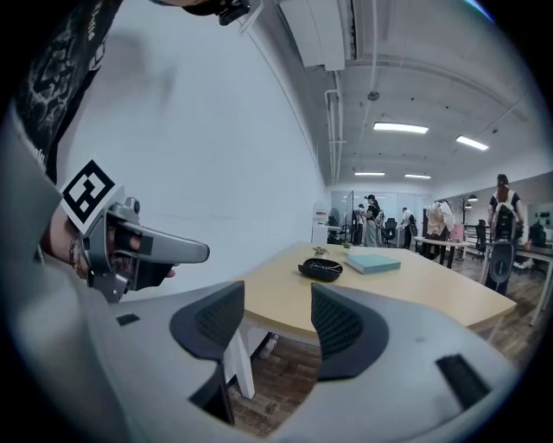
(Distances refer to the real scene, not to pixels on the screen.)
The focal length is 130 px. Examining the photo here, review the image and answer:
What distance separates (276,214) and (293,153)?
0.754 meters

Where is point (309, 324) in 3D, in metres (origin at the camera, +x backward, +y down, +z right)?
(-0.234, 0.235, 0.072)

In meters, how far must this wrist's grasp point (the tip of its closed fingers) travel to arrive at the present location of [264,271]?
0.464

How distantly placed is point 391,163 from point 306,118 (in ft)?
16.118

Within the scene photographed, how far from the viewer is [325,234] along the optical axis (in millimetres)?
2413

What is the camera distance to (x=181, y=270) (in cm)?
31.0

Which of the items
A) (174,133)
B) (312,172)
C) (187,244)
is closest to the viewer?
(187,244)

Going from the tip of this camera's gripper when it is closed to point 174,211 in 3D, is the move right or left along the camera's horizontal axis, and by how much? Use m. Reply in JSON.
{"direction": "left", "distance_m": 0.267}

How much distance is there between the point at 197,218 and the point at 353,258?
2.365 feet

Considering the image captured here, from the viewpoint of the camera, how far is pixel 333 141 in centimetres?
260.6

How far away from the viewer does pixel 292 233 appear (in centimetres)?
130.2

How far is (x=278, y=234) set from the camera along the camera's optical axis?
0.972 meters

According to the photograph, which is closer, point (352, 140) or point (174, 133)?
point (174, 133)

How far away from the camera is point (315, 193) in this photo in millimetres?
2811

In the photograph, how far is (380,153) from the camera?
3867 millimetres

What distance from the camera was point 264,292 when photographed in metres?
0.370

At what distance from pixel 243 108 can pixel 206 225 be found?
22.80 inches

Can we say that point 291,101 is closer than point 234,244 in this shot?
No

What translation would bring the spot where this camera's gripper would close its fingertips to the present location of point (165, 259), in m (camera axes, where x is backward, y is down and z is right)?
(0.000, -0.011, -0.108)

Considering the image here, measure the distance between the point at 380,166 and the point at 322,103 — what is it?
3880 mm

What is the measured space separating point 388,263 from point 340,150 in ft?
11.354

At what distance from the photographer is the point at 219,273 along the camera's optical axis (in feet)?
1.470

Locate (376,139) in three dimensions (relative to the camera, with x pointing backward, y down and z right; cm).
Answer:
(-318.9, -250.7, 318.7)

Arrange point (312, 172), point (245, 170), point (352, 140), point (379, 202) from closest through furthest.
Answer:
1. point (245, 170)
2. point (312, 172)
3. point (352, 140)
4. point (379, 202)

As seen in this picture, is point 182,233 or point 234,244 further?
point 234,244

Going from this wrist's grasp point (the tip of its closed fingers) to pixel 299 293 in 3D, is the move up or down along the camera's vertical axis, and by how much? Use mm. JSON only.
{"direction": "down", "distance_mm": 179}

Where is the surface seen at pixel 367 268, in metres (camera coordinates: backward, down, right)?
(-0.480, 0.221, 0.397)
